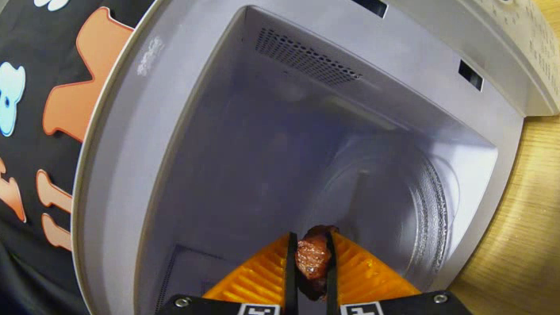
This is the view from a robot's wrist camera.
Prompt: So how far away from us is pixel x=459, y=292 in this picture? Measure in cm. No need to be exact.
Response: 14 cm

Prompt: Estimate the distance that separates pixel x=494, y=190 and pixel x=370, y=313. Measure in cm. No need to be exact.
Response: 13 cm

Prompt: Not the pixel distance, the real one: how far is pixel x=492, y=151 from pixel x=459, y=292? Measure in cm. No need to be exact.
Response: 13 cm

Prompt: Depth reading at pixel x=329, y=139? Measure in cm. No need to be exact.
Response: 29 cm

